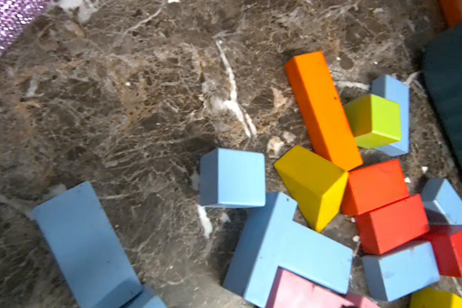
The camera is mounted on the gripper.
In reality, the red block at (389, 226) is 3 cm wide.
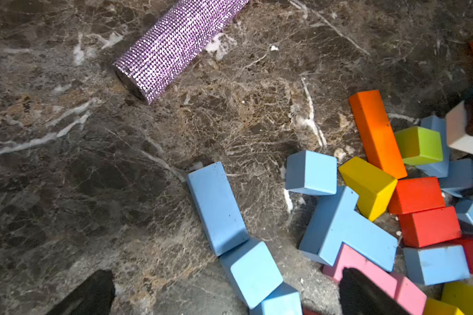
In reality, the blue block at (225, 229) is 3 cm wide.
